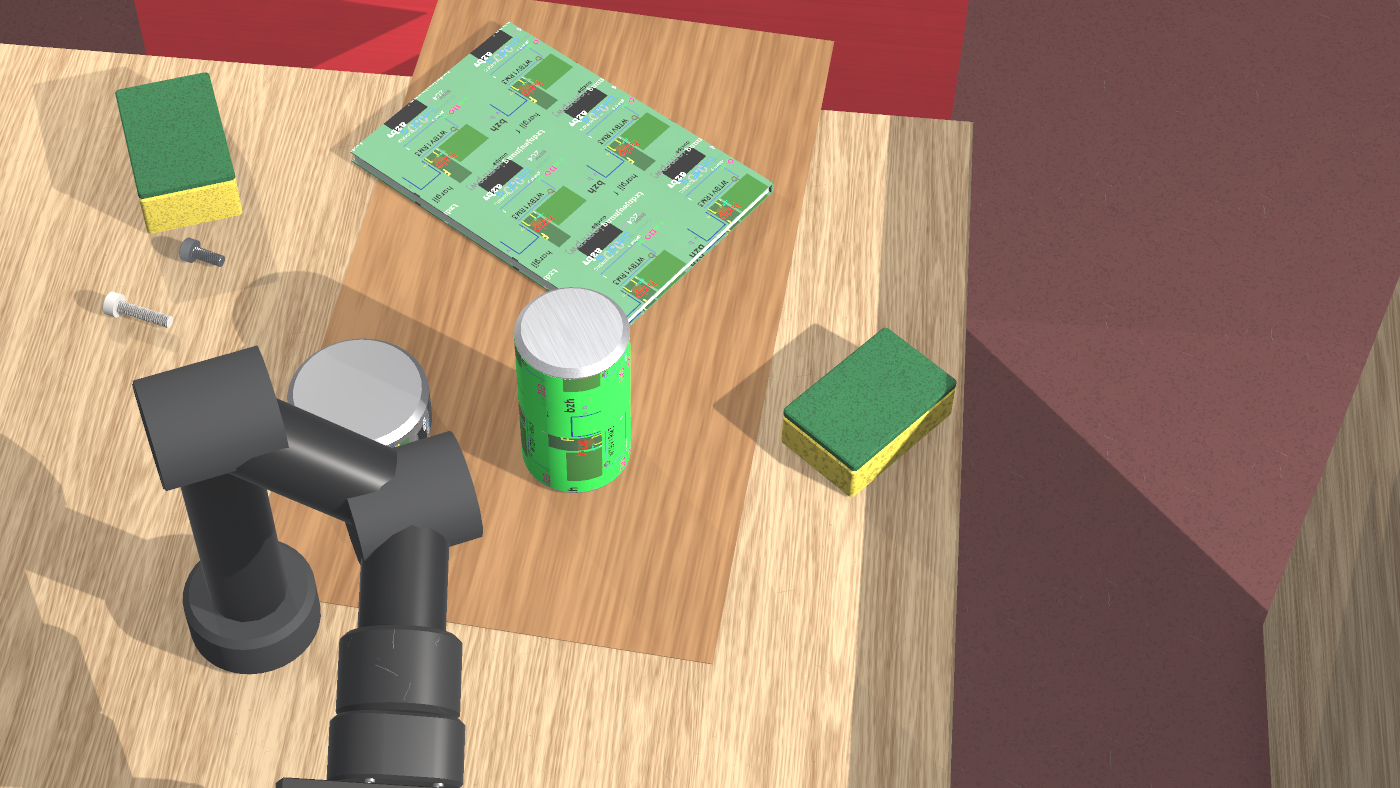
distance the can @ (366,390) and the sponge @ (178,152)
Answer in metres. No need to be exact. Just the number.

0.2

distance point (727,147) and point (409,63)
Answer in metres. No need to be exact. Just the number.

0.6

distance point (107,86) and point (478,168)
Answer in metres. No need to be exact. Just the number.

0.3

